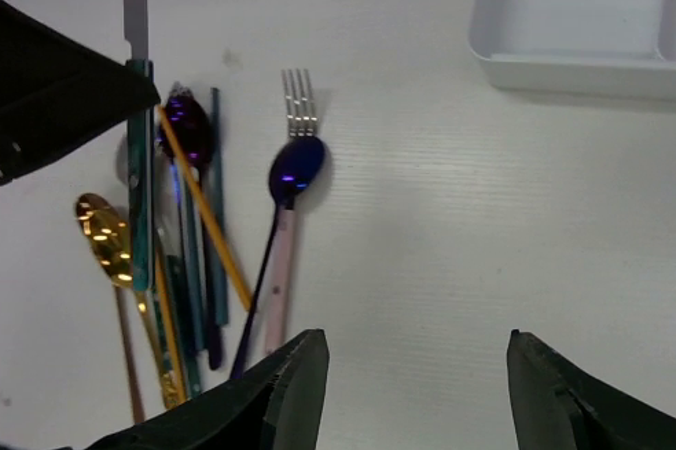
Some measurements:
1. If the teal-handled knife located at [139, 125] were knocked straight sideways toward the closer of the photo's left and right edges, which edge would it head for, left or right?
left
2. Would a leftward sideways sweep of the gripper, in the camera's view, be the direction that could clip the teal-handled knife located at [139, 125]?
yes
